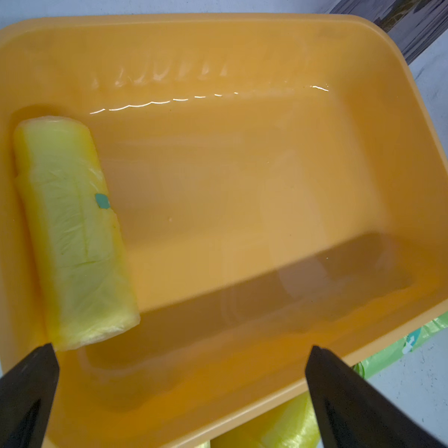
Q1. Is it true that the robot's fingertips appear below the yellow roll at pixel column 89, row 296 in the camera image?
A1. Yes

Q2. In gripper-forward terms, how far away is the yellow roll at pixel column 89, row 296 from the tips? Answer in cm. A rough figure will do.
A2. 5 centimeters

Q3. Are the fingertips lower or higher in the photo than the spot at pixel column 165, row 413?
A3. Higher

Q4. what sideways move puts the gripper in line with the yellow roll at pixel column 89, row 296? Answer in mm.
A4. Left 61 millimeters

